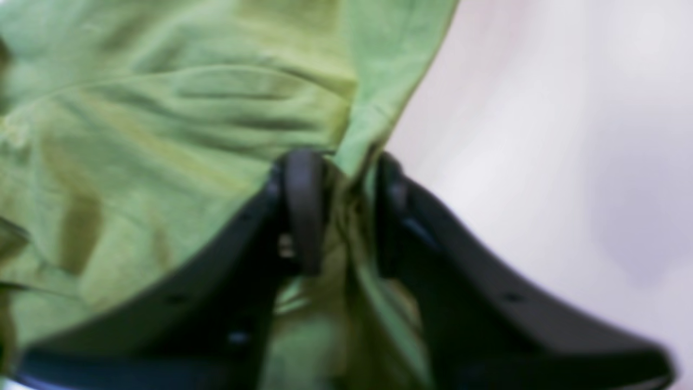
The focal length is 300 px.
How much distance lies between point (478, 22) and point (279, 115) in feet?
0.27

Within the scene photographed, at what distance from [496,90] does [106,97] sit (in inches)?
5.72

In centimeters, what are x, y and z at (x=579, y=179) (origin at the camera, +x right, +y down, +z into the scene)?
(8.7, -0.6, 11.1)

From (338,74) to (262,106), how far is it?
30mm

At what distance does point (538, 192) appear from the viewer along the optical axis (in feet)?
0.36

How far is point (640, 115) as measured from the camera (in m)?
0.11

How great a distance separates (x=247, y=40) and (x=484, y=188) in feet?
0.34

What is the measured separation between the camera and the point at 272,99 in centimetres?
10.7

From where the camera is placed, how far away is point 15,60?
4.36 inches

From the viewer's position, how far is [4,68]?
11.2cm

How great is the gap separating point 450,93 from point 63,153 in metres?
0.14

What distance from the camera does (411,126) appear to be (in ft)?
0.36

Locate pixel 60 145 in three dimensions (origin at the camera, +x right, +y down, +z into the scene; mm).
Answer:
(-106, -18, 108)

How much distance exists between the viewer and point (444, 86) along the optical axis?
0.11 meters

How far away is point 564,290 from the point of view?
0.369 feet

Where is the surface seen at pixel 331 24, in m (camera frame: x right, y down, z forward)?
(-0.006, -0.063, 0.109)

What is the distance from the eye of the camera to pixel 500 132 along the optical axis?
11.1 centimetres

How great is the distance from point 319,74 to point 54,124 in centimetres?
9.9
